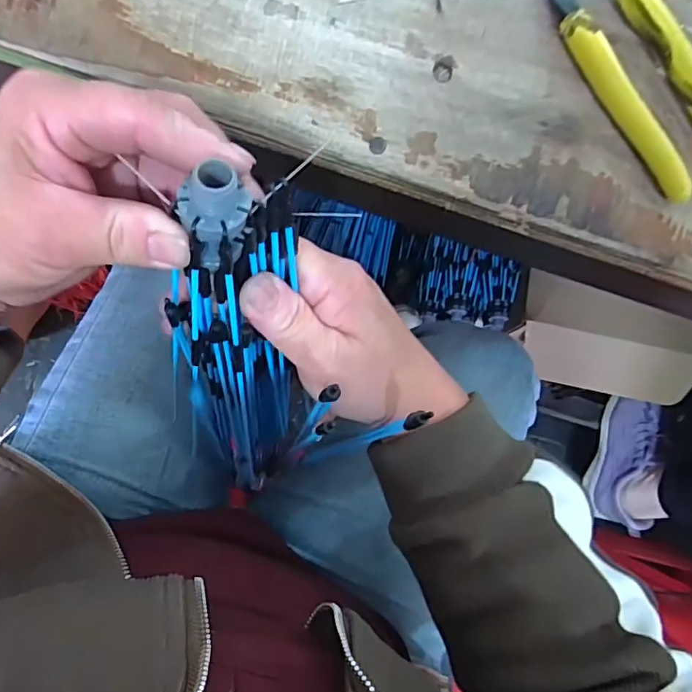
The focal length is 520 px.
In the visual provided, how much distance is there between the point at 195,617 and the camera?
16.6 centimetres

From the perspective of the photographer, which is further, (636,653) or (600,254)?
(600,254)

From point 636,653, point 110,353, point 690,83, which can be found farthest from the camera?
point 110,353

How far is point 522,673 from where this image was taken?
0.247m

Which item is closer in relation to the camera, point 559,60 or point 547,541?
point 547,541

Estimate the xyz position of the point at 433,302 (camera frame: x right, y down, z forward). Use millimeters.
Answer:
(118, -56, 811)

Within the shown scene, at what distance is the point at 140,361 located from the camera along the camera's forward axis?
0.357m

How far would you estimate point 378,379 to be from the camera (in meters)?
0.227

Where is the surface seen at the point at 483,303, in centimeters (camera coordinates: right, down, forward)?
(18.2, -5.1, 78.5)

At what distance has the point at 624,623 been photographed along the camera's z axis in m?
0.252

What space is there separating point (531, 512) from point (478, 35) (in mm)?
234

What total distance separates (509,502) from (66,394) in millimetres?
293

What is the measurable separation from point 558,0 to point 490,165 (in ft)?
0.295

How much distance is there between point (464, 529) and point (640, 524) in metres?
0.783

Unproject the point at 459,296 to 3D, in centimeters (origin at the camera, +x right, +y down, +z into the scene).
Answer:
(14.7, -6.1, 77.6)

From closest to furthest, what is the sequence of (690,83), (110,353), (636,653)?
(636,653), (690,83), (110,353)

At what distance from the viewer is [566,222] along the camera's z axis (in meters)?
0.293

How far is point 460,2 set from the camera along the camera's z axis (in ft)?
0.966

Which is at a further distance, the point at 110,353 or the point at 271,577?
the point at 110,353

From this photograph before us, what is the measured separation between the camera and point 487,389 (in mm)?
404

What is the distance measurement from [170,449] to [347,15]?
27.9cm

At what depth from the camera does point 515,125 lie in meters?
0.294

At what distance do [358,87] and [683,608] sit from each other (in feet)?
2.636
